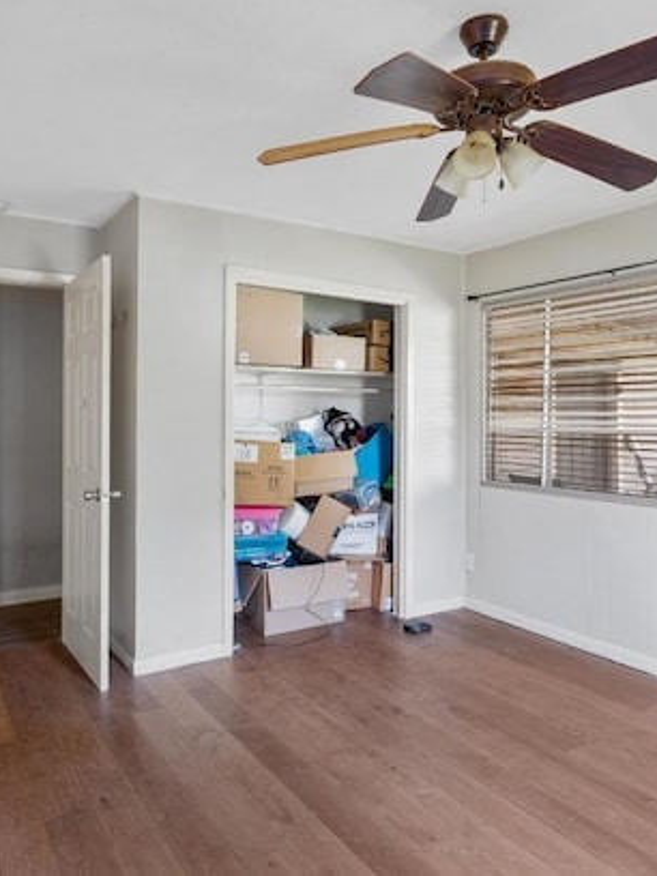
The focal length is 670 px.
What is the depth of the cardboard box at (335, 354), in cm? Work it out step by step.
Opposite edges: (303, 350), (366, 354)
Physical size ≈ 38.8 cm
Size in the image = √((366 - 303)² + (354 - 350)²) = 63 px
Depth = focal length · physical size / size in the image = 670 · 38.8 / 63 = 412.6 cm
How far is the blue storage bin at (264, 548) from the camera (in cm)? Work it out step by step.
Opposite edges: (233, 550), (288, 547)
Physical size ≈ 32.0 cm
Size in the image = √((288 - 233)² + (550 - 547)²) = 55 px
Depth = focal length · physical size / size in the image = 670 · 32.0 / 55 = 389.8 cm
